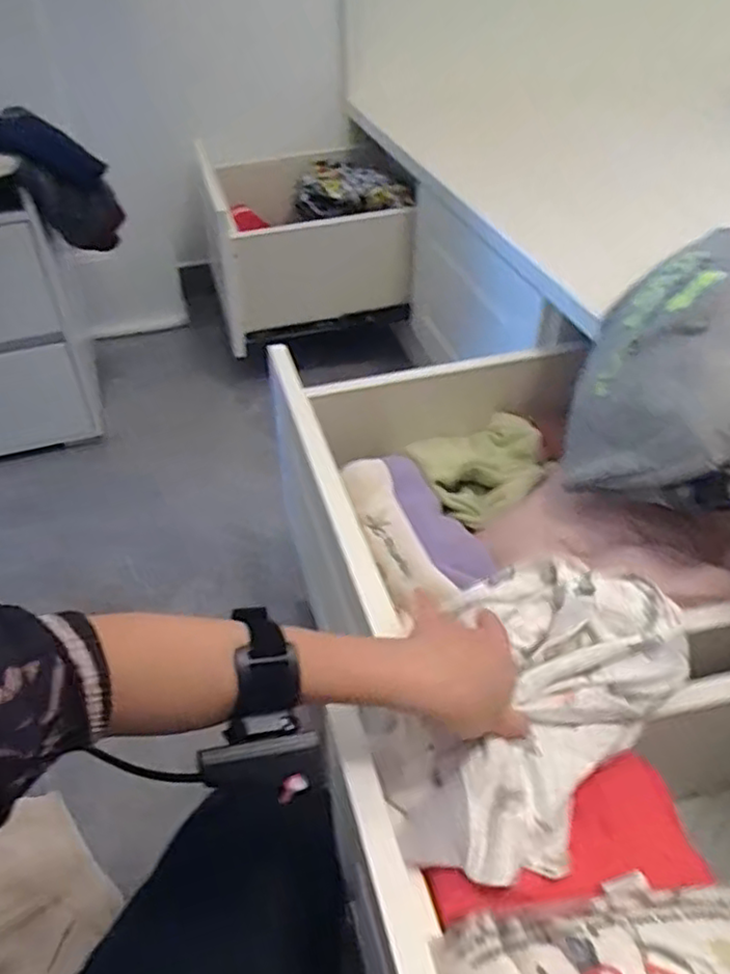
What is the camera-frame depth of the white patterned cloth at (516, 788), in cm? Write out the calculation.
Edge pixels: (606, 572), (420, 868)
Actual span parallel to the image plane ≈ 25.1 cm
Span in pixels = √((606 - 420)² + (868 - 572)²) = 350 px
Focal length ≈ 690 px
Depth = focal length · actual span / span in pixels = 690 · 25.1 / 350 = 49.5 cm
